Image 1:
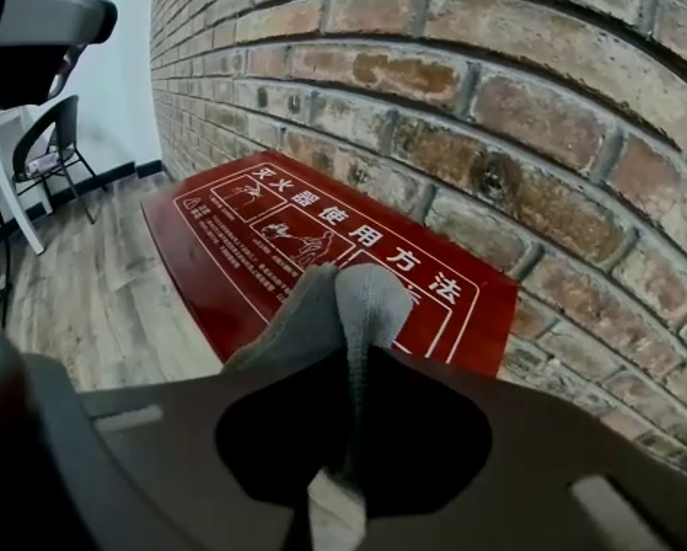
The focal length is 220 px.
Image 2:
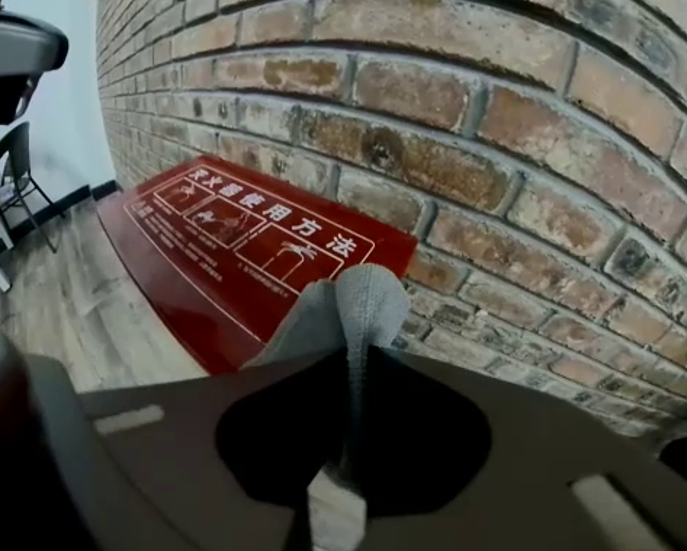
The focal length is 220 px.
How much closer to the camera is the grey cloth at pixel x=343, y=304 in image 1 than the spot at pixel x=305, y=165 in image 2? 0.143 metres.
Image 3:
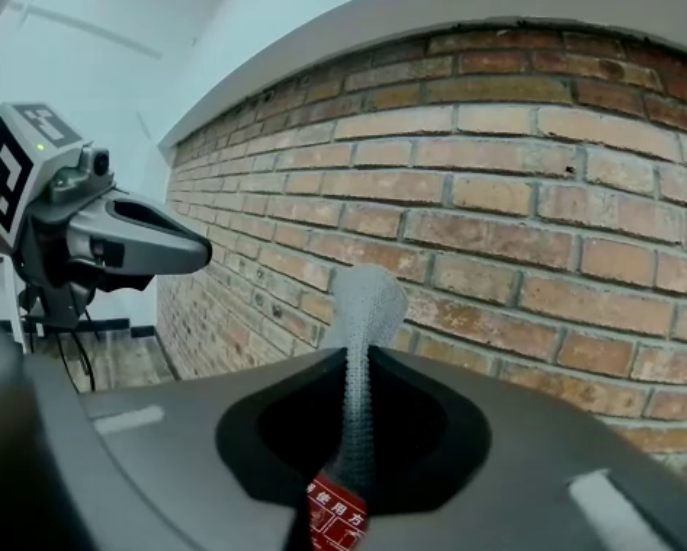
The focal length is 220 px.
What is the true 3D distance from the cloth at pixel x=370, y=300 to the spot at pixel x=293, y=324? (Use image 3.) 0.389 metres.
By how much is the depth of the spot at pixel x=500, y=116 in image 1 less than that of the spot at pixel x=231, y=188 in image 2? 0.118 metres.
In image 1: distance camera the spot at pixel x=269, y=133 0.309 metres.
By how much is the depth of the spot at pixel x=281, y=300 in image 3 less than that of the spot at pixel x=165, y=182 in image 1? 0.702 metres.
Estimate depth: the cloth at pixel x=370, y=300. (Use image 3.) 0.111 metres.
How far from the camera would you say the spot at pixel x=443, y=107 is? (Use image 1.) 0.141 metres.
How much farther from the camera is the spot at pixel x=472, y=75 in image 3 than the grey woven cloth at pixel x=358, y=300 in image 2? 0.119 metres.
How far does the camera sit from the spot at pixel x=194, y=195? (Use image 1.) 0.203 metres.
